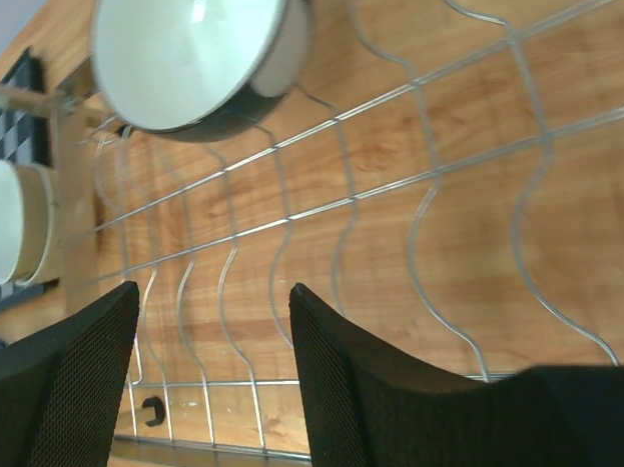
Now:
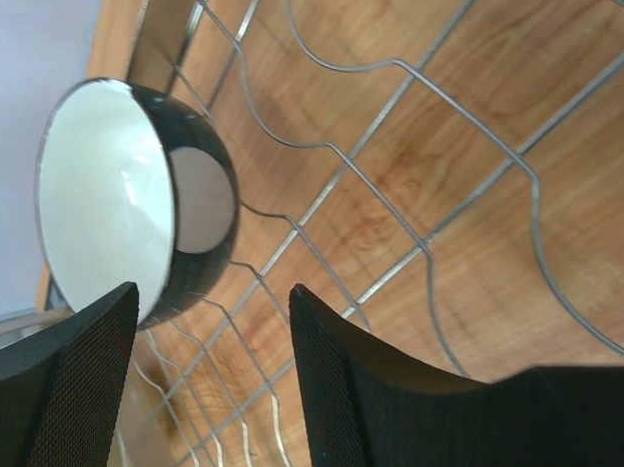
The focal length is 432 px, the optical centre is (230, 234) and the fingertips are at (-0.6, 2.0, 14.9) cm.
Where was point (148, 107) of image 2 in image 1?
out of view
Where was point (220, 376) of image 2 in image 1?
[165, 226]
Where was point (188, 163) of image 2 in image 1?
[296, 15]
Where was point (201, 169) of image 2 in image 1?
[299, 26]
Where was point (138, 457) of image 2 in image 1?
[67, 258]
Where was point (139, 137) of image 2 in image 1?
out of view
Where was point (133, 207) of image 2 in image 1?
[186, 29]
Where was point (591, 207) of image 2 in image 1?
[551, 205]
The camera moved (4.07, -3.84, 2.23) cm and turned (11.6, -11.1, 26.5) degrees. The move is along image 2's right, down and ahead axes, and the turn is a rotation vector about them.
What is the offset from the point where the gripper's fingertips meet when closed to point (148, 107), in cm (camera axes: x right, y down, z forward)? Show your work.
In image 1: out of view, so can't triangulate
Depth by eye ≈ 16.2 cm
Right of the camera = (x - centre x) * depth / focal length = (148 - 230) * 16.2 / 432 = -3.1 cm
Down from the camera = (y - centre y) * depth / focal length = (107 - 234) * 16.2 / 432 = -4.8 cm
From the fingertips = (right, down, depth) - fingertips = (-3.1, -4.8, 16.2) - (-0.6, 2.0, 14.9) = (-2.5, -6.8, 1.3) cm
Would the fingertips close on that exact spot? no
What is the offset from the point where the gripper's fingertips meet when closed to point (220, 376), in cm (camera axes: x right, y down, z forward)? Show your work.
In image 1: (165, 226)
Lens distortion: small
With the camera's turn undone = (165, 226) rotated by (-11.6, 11.1, -26.5) degrees = (270, 322)
Disparity in y = 322 - 376 = -54 px
Pixels from centre = 322 - 234 = 88 px
Depth = (focal length * move down - pixels from centre * move ahead) / disparity = (432 * (-3.84) - 88 * 2.23) / (-54) = (-1658.88 - 196.24) / (-54) = -1855.12 / (-54) = 34.4 cm
Right of the camera = (x - centre x) * depth / focal length = (220 - 230) * 34.4 / 432 = -0.8 cm
Down from the camera = (y - centre y) * depth / focal length = (376 - 234) * 34.4 / 432 = 11.3 cm
From the fingertips = (right, down, depth) - fingertips = (-0.8, 11.3, 34.4) - (-0.6, 2.0, 14.9) = (-0.2, 9.3, 19.5) cm
Would the fingertips close on that exact spot? no
